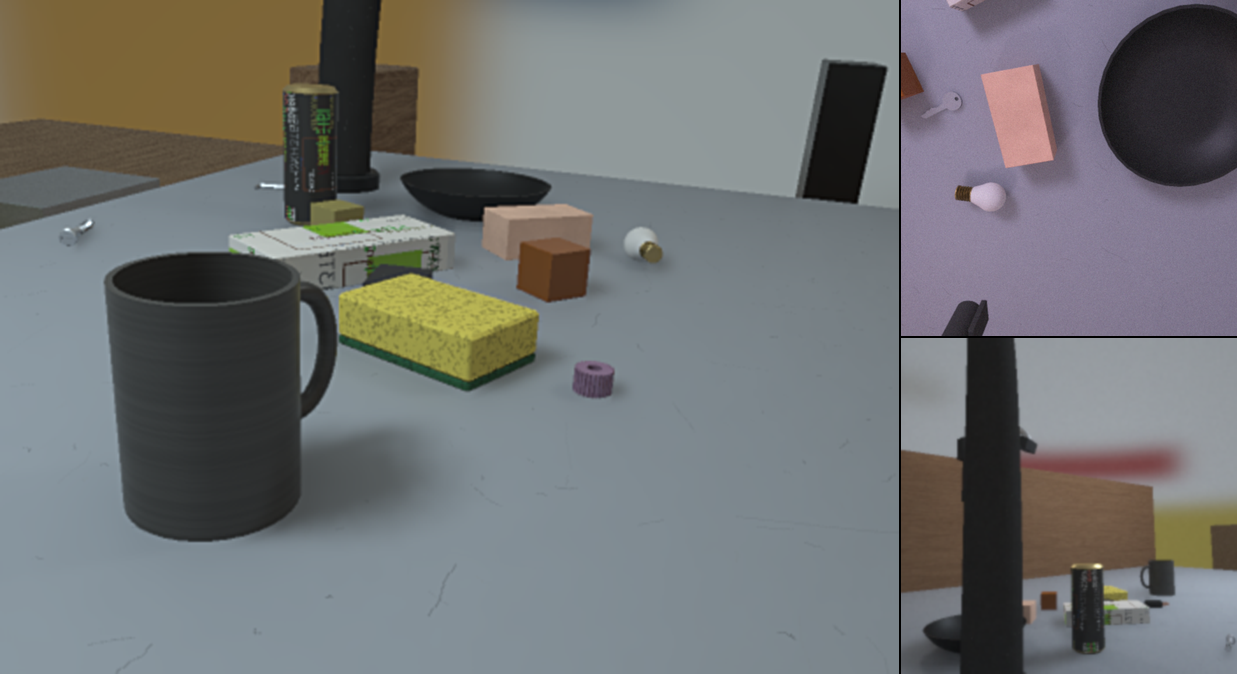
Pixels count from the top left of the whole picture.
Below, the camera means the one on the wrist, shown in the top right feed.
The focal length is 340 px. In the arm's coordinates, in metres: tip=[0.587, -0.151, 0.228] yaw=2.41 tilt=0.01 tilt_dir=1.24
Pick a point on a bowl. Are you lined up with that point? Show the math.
Bowl: at (1188, 95)
Going straight down, the gripper lands at: (1098, 144)
Error right in the picture ≈ 0.091 m
Error up in the picture ≈ 0.053 m
Picture right, in the arm's axes = (cos(yaw), sin(yaw)) = (cos(2.41), sin(2.41)) = (-0.744, 0.668)
Picture up, in the arm's axes = (-sin(yaw), cos(yaw)) = (-0.668, -0.744)
Move = error right × picture right + error up × picture up = 0.091 × (-0.744, 0.668) + 0.053 × (-0.668, -0.744) = (-0.103, 0.021) m
New position = tip + move = (0.587, -0.151) + (-0.103, 0.021) = (0.484, -0.130) m
Length of the move = √((-0.103)² + 0.021²) = 0.105 m
Lined up (within 0.02 m)? 0.105 ≥ 0.02, so no
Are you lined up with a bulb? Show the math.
Bulb: at (983, 195)
Going straight down, the gripper lands at: (1098, 144)
Error right in the picture ≈ -0.119 m
Error up in the picture ≈ -0.048 m
Picture right, in the arm's axes = (cos(yaw), sin(yaw)) = (cos(2.41), sin(2.41)) = (-0.744, 0.668)
Picture up, in the arm's axes = (-sin(yaw), cos(yaw)) = (-0.668, -0.744)
Move = error right × picture right + error up × picture up = -0.119 × (-0.744, 0.668) + (-0.048) × (-0.668, -0.744) = (0.121, -0.044) m
New position = tip + move = (0.587, -0.151) + (0.121, -0.044) = (0.708, -0.195) m
Length of the move = √(0.121² + (-0.044)²) = 0.129 m
Lined up (within 0.02 m)? 0.129 ≥ 0.02, so no
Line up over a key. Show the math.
Key: at (946, 104)
Going straight down, the gripper lands at: (1098, 144)
Error right in the picture ≈ -0.156 m
Error up in the picture ≈ 0.042 m
Picture right, in the arm's axes = (cos(yaw), sin(yaw)) = (cos(2.41), sin(2.41)) = (-0.744, 0.668)
Picture up, in the arm's axes = (-sin(yaw), cos(yaw)) = (-0.668, -0.744)
Move = error right × picture right + error up × picture up = -0.156 × (-0.744, 0.668) + 0.042 × (-0.668, -0.744) = (0.088, -0.135) m
New position = tip + move = (0.587, -0.151) + (0.088, -0.135) = (0.675, -0.286) m
Length of the move = √(0.088² + (-0.135)²) = 0.161 m
Lined up before the move (within 0.02 m)? 0.161 ≥ 0.02, so no
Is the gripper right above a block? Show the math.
Block: at (1020, 115)
Going straight down, the gripper lands at: (1098, 144)
Error right in the picture ≈ -0.074 m
Error up in the picture ≈ 0.037 m
Picture right, in the arm's axes = (cos(yaw), sin(yaw)) = (cos(2.41), sin(2.41)) = (-0.744, 0.668)
Picture up, in the arm's axes = (-sin(yaw), cos(yaw)) = (-0.668, -0.744)
Move = error right × picture right + error up × picture up = -0.074 × (-0.744, 0.668) + 0.037 × (-0.668, -0.744) = (0.030, -0.077) m
New position = tip + move = (0.587, -0.151) + (0.030, -0.077) = (0.617, -0.228) m
Length of the move = √(0.030² + (-0.077)²) = 0.083 m
Lined up (within 0.02 m)? 0.083 ≥ 0.02, so no
